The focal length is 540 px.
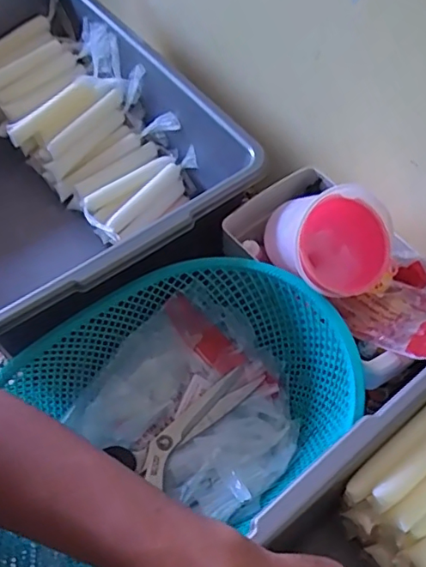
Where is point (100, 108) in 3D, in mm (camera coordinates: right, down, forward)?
(-123, -184, 610)

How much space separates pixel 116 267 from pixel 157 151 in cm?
22.0

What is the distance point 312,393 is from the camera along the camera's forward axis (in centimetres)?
45.6

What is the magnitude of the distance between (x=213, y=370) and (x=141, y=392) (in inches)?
2.70

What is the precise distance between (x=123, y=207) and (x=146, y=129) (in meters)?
0.089

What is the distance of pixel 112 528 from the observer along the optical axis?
270 millimetres

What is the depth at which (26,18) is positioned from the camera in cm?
64.6

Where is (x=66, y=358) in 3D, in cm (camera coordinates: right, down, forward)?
(-12.3, 6.5, 44.5)

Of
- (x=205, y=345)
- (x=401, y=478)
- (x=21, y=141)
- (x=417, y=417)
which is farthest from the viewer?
(x=21, y=141)

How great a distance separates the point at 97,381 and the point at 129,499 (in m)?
0.192

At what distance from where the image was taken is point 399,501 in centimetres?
34.8

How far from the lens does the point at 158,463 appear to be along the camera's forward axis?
44.1 centimetres

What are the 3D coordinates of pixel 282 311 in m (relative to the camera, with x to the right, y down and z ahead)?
(0.059, 0.027, 0.470)

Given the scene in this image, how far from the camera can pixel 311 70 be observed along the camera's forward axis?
60.6 cm

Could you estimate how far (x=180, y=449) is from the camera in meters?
0.451

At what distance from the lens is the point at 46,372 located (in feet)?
1.437

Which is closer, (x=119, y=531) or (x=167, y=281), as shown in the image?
(x=119, y=531)

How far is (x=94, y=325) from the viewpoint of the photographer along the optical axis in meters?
0.450

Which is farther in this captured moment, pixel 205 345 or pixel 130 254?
pixel 205 345

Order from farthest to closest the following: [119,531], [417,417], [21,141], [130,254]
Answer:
[21,141]
[130,254]
[417,417]
[119,531]

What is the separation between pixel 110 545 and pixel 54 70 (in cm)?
53.4

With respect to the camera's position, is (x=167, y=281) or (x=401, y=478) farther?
(x=167, y=281)

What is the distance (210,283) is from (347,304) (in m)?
0.118
